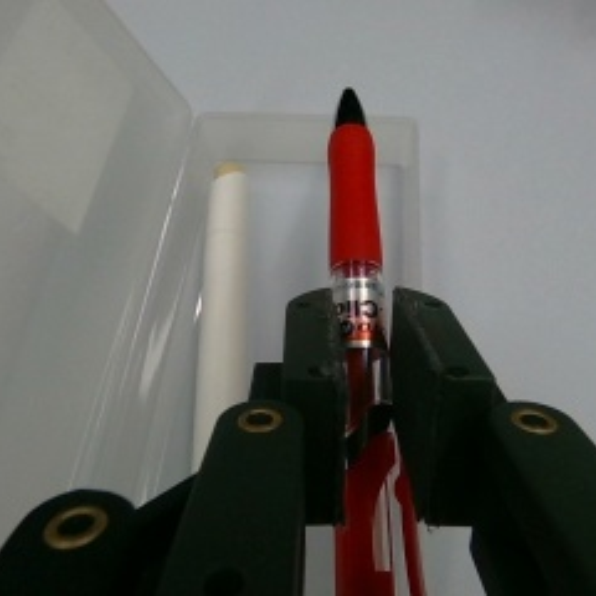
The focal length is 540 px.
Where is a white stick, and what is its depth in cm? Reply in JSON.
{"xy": [222, 391], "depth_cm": 13.8}
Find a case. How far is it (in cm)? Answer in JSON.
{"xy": [6, 155], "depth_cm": 11.8}
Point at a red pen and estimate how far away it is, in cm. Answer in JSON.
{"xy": [376, 478], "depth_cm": 8.5}
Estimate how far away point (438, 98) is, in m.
0.205
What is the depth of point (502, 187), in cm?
18.1
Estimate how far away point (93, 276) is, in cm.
14.3
